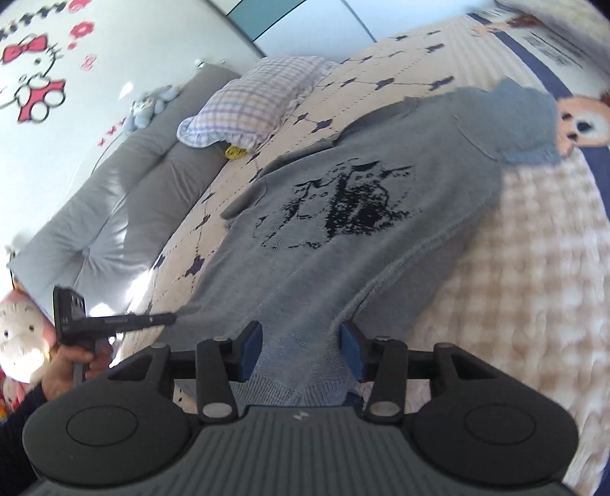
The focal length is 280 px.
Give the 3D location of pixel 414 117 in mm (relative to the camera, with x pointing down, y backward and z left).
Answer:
(-218, -376, -177)

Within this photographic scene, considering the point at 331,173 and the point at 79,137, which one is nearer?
the point at 331,173

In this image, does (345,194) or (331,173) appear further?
(331,173)

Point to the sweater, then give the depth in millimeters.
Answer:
(362, 213), 310 millimeters

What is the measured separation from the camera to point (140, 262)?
0.82m

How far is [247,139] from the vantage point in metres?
0.93

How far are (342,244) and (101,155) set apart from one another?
4.004 feet

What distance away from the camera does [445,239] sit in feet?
0.71

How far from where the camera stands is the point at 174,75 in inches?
48.21

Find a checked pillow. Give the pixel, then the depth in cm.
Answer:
[259,99], 91.4 cm

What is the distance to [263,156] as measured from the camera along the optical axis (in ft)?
2.67

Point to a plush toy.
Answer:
[19,339]

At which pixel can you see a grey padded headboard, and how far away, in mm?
(114, 213), 820 mm

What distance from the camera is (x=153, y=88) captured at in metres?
1.14

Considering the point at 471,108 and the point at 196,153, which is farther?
the point at 196,153

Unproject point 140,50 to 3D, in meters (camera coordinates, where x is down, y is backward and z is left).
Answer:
(-1.157, -1.069, 0.890)

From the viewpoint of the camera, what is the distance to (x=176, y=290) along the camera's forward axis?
1.827 ft

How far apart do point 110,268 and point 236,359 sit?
90.7 cm

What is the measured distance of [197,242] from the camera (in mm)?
661

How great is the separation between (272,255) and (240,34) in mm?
2033

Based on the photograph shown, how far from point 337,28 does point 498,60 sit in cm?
144.5
